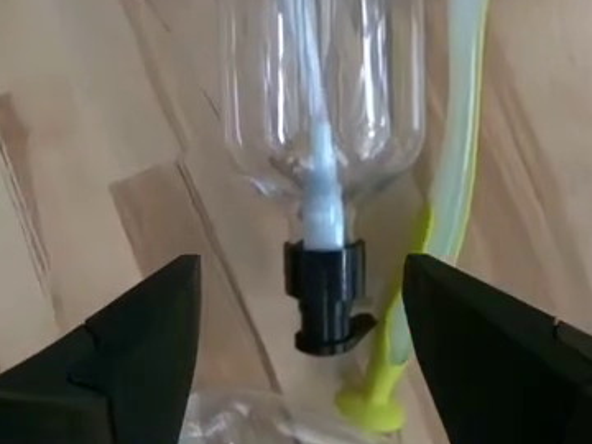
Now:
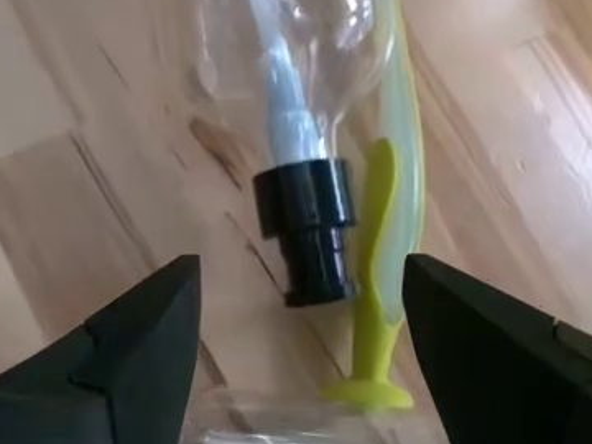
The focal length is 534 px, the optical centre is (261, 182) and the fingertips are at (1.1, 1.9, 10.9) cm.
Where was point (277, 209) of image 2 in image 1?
[295, 279]
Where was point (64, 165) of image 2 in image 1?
[171, 185]
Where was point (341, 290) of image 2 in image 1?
[335, 349]
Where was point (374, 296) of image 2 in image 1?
[384, 343]
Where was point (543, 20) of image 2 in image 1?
out of view
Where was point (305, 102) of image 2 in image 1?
[334, 192]
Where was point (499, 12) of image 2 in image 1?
out of view
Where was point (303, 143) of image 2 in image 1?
[320, 234]
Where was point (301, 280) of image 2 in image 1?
[307, 333]
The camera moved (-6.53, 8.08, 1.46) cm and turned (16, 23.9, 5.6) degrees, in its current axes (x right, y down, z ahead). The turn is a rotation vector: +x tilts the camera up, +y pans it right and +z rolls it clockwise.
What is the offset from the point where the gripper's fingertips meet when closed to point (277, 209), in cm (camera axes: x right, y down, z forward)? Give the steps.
Match in image 1: (295, 279)
Lens distortion: small
Corrected for the turn = (295, 279) rotated by (-16, -23.9, -5.6) degrees = (74, 467)
Shift in y = 467 - 209 = 258 px
Pixels from centre = 467 - 182 = 285 px
Depth = (focal length * move down - pixels from centre * move ahead) / shift = (534 * 8.08 - 285 * 1.46) / 258 = (4314.72 - 416.1) / 258 = 3898.62 / 258 = 15.1 cm
Right of the camera = (x - centre x) * depth / focal length = (277 - 261) * 15.1 / 534 = 0.5 cm
Down from the camera = (y - centre y) * depth / focal length = (209 - 182) * 15.1 / 534 = 0.8 cm
From the fingertips = (right, down, depth) - fingertips = (0.5, 0.8, 15.1) - (1.1, 1.9, 10.9) = (-0.6, -1.1, 4.2) cm
Would closing now pinch that exact spot? no
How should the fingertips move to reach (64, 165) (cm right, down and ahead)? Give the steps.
Match in image 1: (171, 185)
Lens distortion: small
Corrected for the turn = (171, 185) rotated by (-16, -23.9, -5.6) degrees = (-96, 380)
Shift in y = 380 - 165 = 215 px
Pixels from centre = 380 - 182 = 198 px
Depth = (focal length * move down - pixels from centre * move ahead) / shift = (534 * 8.08 - 198 * 1.46) / 215 = (4314.72 - 289.08) / 215 = 4025.64 / 215 = 18.7 cm
Right of the camera = (x - centre x) * depth / focal length = (64 - 261) * 18.7 / 534 = -6.9 cm
Down from the camera = (y - centre y) * depth / focal length = (165 - 182) * 18.7 / 534 = -0.6 cm
From the fingertips = (right, down, depth) - fingertips = (-6.9, -0.6, 18.7) - (1.1, 1.9, 10.9) = (-8.0, -2.5, 7.8) cm
Would closing now pinch that exact spot? no
